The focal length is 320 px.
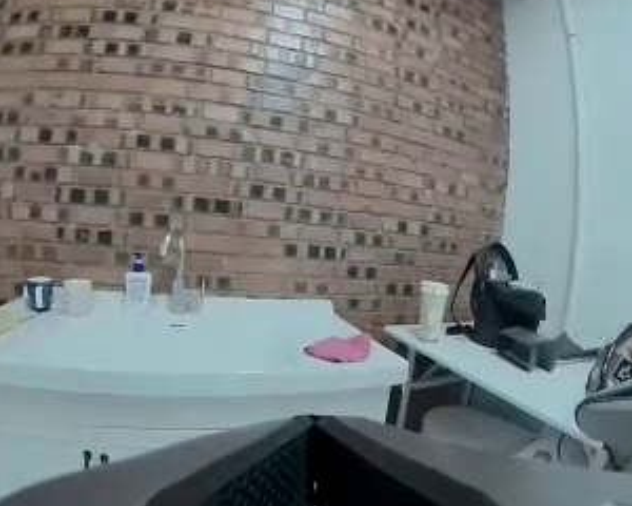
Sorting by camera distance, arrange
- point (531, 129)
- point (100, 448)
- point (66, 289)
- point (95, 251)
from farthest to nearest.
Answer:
point (531, 129) → point (95, 251) → point (66, 289) → point (100, 448)

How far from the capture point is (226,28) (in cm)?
92.8

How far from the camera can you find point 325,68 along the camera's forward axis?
1051 millimetres

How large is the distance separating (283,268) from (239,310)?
0.683ft

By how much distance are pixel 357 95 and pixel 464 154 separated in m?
0.543

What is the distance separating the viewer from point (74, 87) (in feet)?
2.606

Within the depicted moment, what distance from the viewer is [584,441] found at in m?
0.438

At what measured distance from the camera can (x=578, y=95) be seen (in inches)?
39.09

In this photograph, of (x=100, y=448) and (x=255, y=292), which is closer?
(x=100, y=448)

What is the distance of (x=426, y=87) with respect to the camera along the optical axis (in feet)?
3.907

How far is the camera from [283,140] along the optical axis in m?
1.027

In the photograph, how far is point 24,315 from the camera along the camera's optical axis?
678 mm

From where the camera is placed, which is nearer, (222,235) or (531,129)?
(222,235)

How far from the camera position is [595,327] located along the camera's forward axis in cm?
94.2

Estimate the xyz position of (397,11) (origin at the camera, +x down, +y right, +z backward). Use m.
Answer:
(-0.999, 0.333, -1.121)

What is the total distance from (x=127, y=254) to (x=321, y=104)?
81.1 centimetres

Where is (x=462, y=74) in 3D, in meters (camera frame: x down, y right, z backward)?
(-0.798, 0.649, -1.248)

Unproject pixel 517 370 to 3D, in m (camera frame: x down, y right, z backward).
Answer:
(0.319, 0.555, -0.759)

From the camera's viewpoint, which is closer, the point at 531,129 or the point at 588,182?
the point at 588,182

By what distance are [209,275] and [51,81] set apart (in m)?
0.821

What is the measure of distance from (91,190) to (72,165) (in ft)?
0.336

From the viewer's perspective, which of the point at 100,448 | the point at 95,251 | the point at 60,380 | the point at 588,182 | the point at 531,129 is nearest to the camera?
the point at 60,380

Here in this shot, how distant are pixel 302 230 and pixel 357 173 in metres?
0.289
